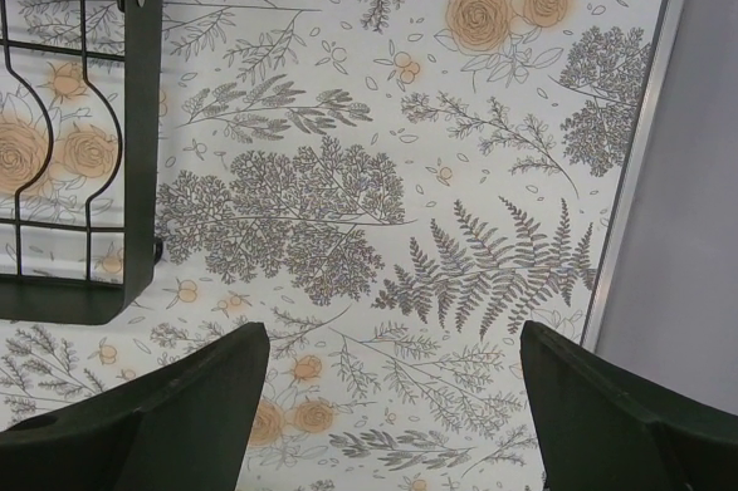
Ignoring left-right and up-down, how far ahead of the fingers along the gripper's pointing direction is the rack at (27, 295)? A rough figure will do.
Answer: 7 cm
Must the jaws be moved left so they line up with the rack?
Answer: Yes
